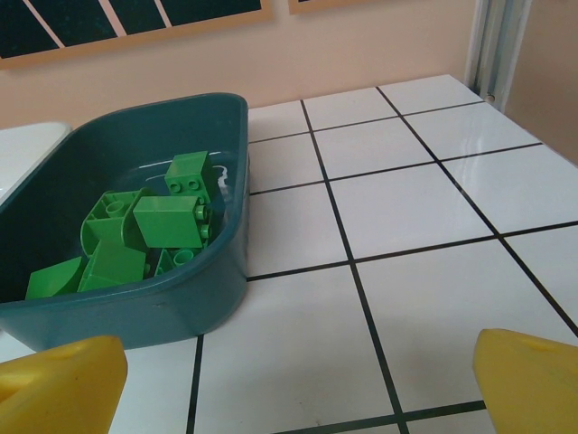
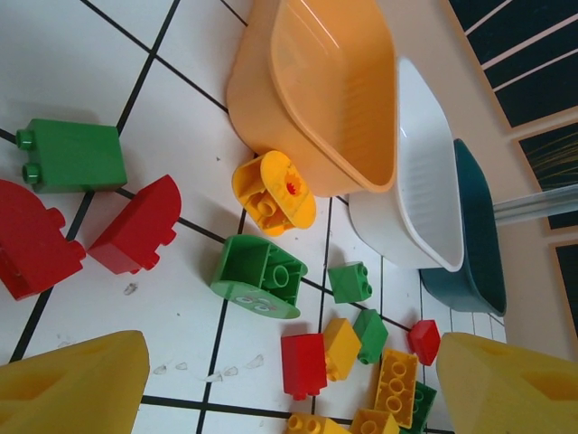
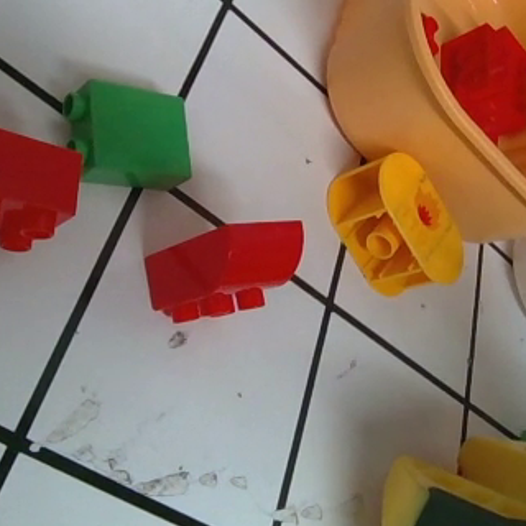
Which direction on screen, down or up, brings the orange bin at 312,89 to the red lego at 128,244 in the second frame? down
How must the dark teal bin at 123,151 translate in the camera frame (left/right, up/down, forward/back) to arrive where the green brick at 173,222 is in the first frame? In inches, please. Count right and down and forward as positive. [3.7, 2.8, -5.2]
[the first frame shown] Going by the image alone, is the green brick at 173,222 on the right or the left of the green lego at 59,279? right
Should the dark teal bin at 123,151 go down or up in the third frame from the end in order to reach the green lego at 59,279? down
